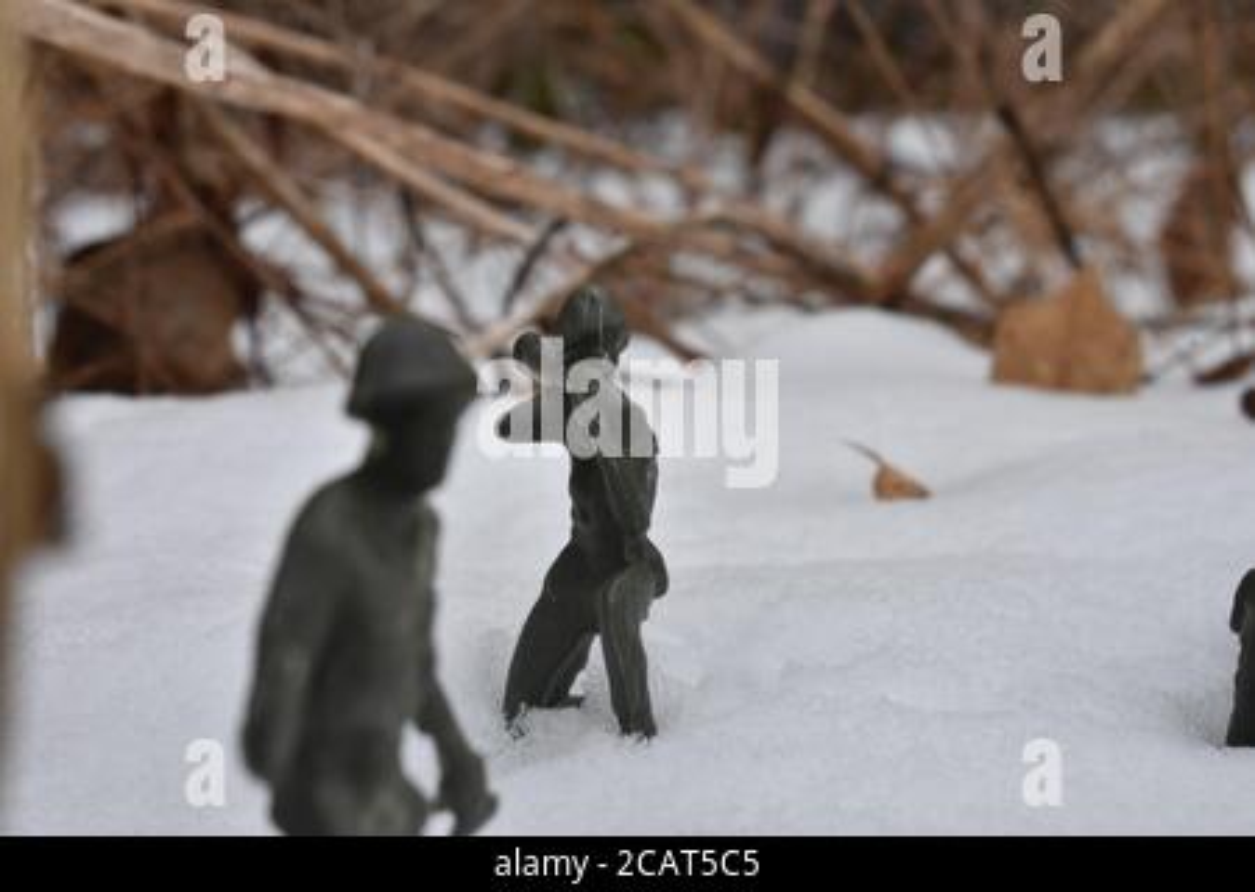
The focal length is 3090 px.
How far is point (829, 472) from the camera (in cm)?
45.3
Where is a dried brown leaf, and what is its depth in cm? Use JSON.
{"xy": [1069, 341], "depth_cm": 51.6}
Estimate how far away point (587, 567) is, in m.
0.318
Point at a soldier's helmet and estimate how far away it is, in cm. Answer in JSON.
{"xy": [408, 372], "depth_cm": 25.0}
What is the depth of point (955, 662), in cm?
33.4
